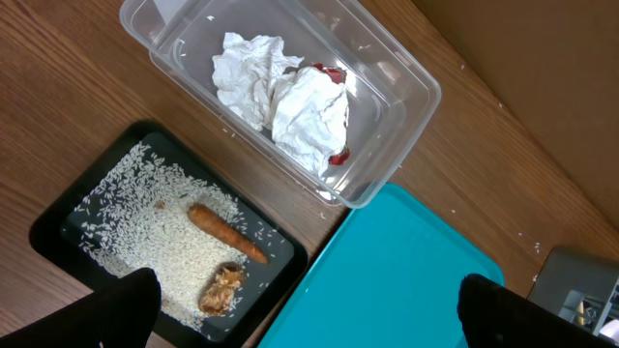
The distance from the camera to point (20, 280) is 14.0 inches.
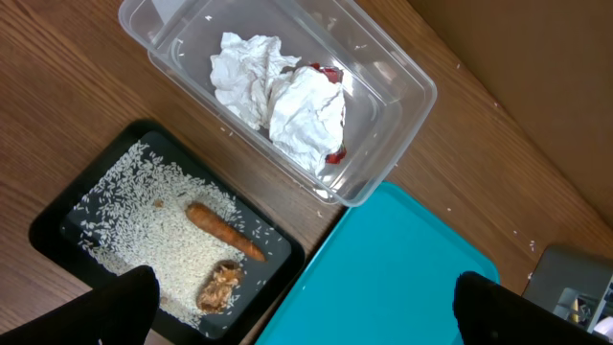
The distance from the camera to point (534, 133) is 20.7 inches.
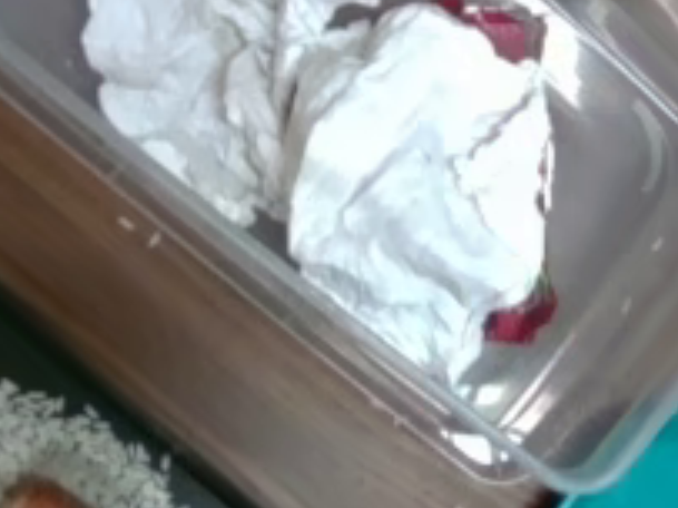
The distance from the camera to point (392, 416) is 17.1 inches.
